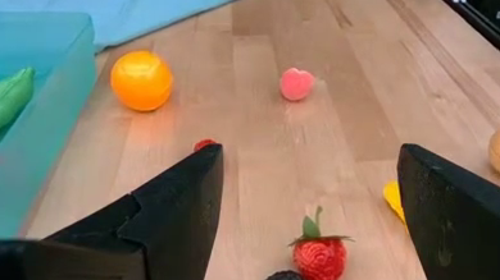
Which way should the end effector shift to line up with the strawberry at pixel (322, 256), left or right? I'd say right.
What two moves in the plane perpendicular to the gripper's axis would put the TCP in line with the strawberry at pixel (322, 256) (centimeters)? It's 1.7 cm to the right and 11.8 cm down.
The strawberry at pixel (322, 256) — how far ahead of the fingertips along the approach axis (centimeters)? Roughly 9.8 cm ahead of the tips.
